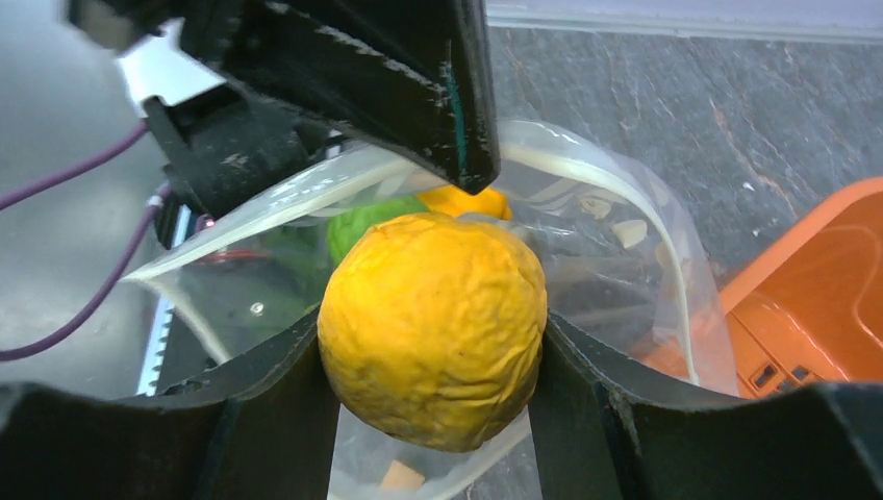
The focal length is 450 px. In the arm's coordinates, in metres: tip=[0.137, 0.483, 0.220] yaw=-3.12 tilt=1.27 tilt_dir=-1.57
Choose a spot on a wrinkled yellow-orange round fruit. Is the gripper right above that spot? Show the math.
Wrinkled yellow-orange round fruit: pixel (432, 328)
Spot straight below the gripper: (434, 302)
Error right in the image ~ -0.004 m
Error up in the image ~ -0.020 m
Image right, in the arm's axes = (cos(yaw), sin(yaw)) = (cos(-3.12), sin(-3.12)) = (-1.000, -0.022)
Image up, in the arm's axes = (-sin(yaw), cos(yaw)) = (0.022, -1.000)
Move = error right * image right + error up * image up = -0.004 * (-1.000, -0.022) + (-0.020) * (0.022, -1.000) = (0.004, 0.020) m
Target = tip + move = (0.137, 0.483) + (0.004, 0.020) = (0.141, 0.503) m
Distance to move = sqrt(0.004**2 + 0.020**2) = 0.02040 m
Lined up (within 0.02 m)? 0.02040 >= 0.02, so no
